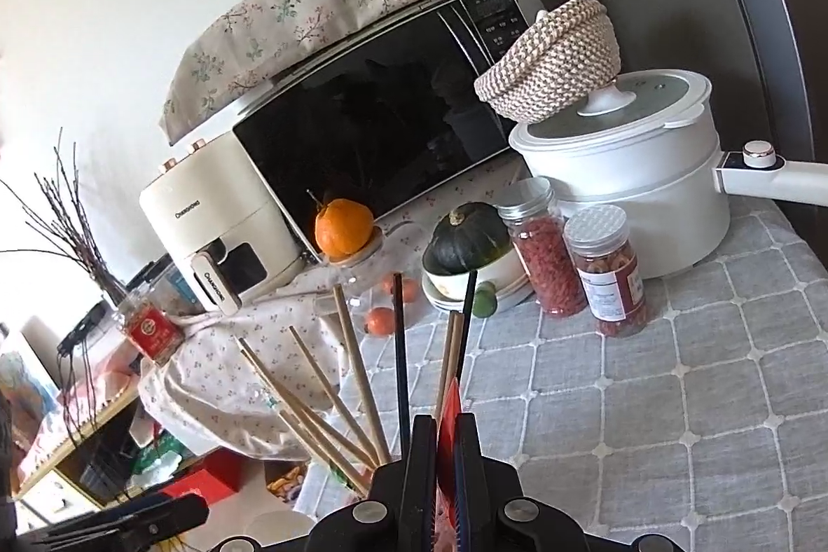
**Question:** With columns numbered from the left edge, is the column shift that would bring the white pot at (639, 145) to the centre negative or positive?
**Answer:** negative

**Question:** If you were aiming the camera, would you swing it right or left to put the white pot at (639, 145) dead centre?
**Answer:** right

